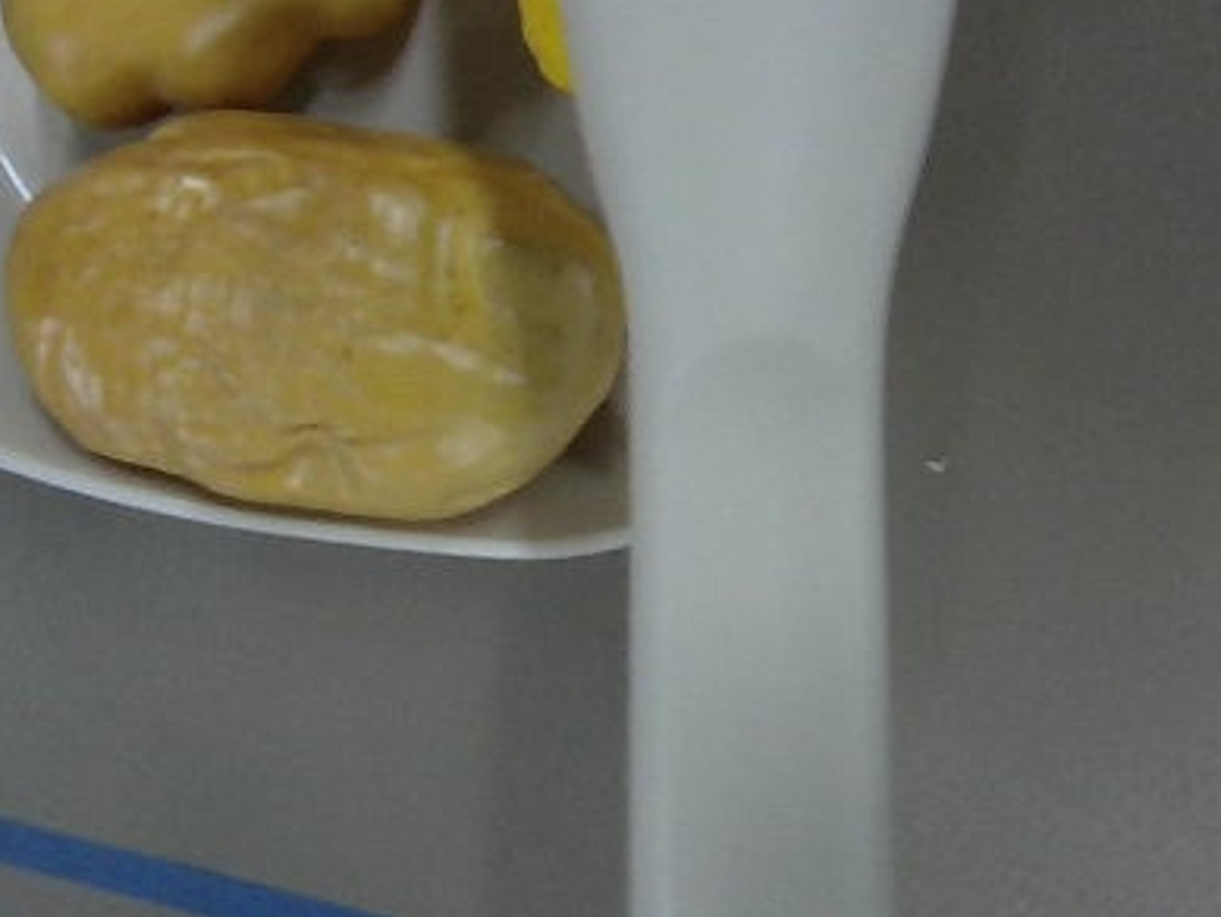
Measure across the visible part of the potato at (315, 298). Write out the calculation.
Physical size ≈ 5.6 cm
Edges: (282, 503), (343, 128)
Apparent size = sqrt((343 - 282)^2 + (503 - 128)^2) = 380 px
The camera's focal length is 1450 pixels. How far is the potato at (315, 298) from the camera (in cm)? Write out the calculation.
Depth = focal length * physical size / apparent size = 1450 * 5.6 / 380 = 21.4 cm
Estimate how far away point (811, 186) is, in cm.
11.7
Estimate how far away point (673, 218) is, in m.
0.118
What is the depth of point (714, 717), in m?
0.115
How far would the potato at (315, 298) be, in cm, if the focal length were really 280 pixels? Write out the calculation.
Depth = focal length * physical size / apparent size = 280 * 5.6 / 380 = 4.1 cm
